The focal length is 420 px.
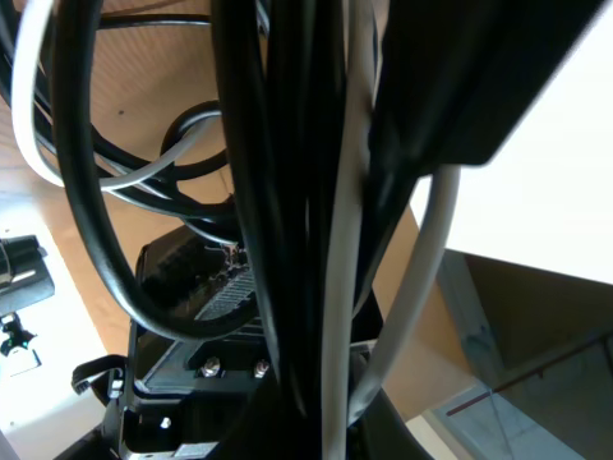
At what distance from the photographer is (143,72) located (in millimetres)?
249

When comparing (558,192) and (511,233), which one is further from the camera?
(511,233)

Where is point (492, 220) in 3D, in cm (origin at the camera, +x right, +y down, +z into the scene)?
(33.3, -1.7, 73.1)

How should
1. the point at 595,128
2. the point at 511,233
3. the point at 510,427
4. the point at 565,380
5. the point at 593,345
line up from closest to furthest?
the point at 595,128 < the point at 511,233 < the point at 593,345 < the point at 565,380 < the point at 510,427

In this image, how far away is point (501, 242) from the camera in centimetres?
73.3

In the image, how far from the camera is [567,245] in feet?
1.849

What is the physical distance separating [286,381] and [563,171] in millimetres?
537

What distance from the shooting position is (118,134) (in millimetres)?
365

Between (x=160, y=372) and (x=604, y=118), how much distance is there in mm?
464

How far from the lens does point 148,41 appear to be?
0.212 metres

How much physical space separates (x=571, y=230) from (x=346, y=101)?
0.582 m

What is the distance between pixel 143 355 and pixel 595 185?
0.503 m

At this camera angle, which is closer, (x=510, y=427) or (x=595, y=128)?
(x=595, y=128)

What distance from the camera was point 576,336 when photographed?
6.532 ft

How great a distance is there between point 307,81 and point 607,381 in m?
2.548

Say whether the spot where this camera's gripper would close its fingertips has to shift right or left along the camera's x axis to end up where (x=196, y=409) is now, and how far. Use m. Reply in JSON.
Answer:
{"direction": "left", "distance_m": 0.047}

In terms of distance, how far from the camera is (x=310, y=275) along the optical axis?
0.074 m

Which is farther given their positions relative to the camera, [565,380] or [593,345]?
[565,380]

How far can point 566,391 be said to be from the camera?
2.178 m

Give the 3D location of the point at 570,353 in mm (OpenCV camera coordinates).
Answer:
(1345, 629, 2051)

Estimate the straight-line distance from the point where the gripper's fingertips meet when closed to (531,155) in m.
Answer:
0.547

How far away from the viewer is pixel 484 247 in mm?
815

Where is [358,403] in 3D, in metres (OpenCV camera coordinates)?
(0.009, 0.030, 0.071)

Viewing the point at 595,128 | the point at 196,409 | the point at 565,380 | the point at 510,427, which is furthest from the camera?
the point at 510,427

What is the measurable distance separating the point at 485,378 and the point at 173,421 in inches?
108.81

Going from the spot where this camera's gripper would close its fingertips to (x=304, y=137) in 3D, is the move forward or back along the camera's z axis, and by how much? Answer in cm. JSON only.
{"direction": "back", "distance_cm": 2.4}

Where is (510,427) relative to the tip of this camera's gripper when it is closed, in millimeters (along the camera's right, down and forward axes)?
(1233, 1164, 2358)
